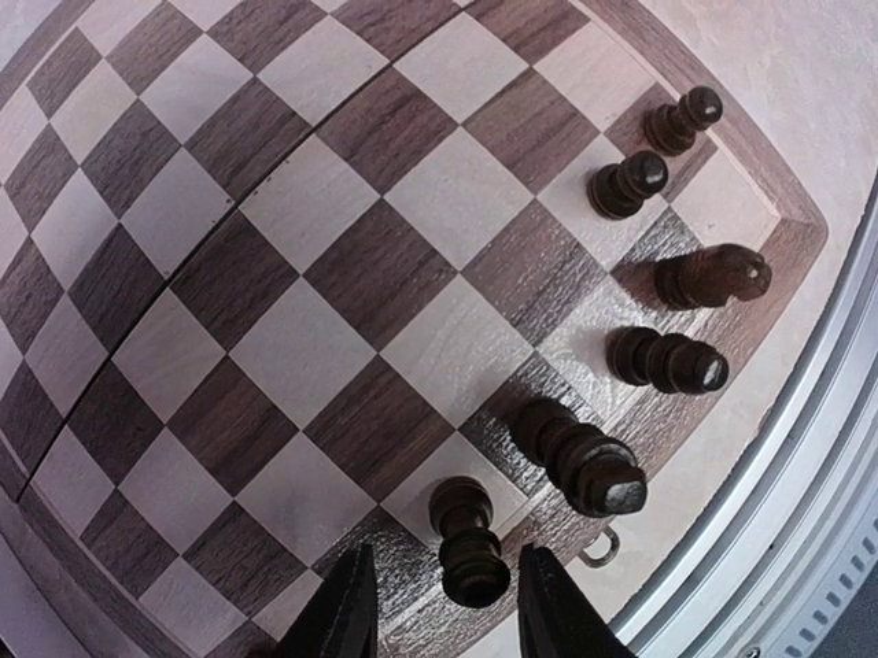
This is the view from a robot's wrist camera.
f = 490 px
Prompt: Determine the axial distance between the fingertips and the dark pawn at (x=461, y=510). [centimeters] Number only.
Response: 2.1

Prompt: What's the left-right separation from the fingertips to the dark pawn at (x=461, y=510)? [centimeters] Number only. Count right as positive.
Response: 0.4

